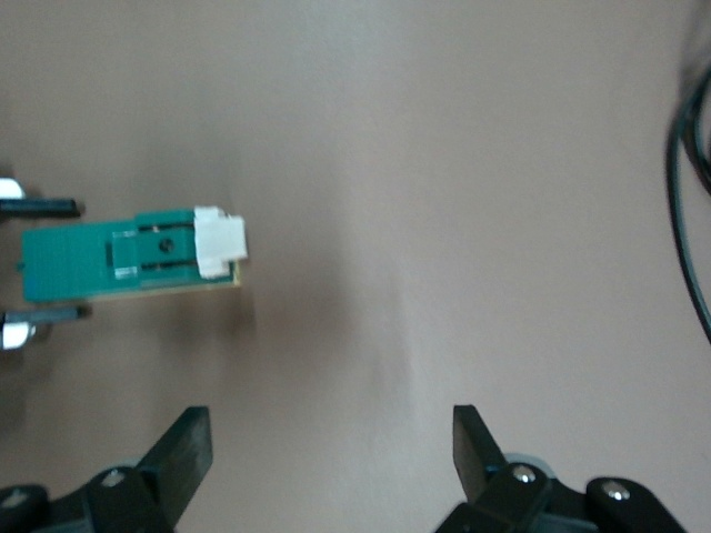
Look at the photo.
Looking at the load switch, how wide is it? 1.7 inches
